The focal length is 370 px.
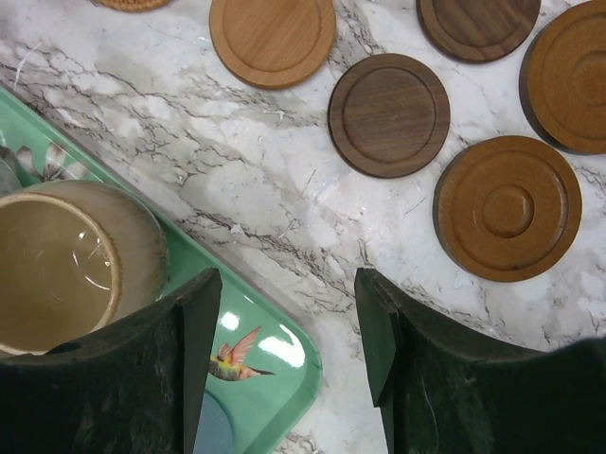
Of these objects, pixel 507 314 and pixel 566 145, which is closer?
pixel 566 145

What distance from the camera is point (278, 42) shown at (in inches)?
10.40

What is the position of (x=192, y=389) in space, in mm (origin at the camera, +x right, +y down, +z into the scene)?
(-33, 48, 110)

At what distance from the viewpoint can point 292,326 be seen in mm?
276

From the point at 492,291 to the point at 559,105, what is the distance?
0.147 m

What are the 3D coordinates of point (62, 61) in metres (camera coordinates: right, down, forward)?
(-0.176, -0.122, 0.267)

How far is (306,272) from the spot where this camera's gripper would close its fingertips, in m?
0.137

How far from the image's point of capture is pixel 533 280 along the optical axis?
0.952 feet

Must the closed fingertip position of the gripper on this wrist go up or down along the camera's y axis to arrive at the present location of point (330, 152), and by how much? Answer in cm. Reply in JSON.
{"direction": "up", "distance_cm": 7.5}

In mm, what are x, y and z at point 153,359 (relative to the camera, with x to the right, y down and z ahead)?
(-33, 29, 81)

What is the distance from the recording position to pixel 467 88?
10.88 inches

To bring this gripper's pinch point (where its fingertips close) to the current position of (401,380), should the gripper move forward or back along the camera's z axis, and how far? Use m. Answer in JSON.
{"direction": "back", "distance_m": 0.063}

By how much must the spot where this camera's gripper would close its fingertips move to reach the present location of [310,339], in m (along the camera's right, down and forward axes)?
(0.011, 0.062, 0.121)

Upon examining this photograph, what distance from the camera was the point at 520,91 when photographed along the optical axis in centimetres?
27.7

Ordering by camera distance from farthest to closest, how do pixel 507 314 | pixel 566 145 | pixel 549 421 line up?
pixel 507 314 > pixel 566 145 > pixel 549 421

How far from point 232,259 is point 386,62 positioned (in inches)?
7.23

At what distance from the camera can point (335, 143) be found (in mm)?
271

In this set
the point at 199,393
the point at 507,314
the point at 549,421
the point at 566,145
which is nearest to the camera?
the point at 549,421

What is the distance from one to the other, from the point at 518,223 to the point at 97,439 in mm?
296

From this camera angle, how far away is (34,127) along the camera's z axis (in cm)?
26.7

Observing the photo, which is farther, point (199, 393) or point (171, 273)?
point (171, 273)

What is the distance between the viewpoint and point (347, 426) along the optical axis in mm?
298

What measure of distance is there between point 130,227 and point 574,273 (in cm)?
32.3

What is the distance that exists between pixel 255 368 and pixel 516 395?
263 millimetres

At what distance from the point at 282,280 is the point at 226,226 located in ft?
0.193

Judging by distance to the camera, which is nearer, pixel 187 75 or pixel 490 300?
pixel 187 75

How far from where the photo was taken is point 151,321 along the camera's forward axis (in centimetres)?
9.1
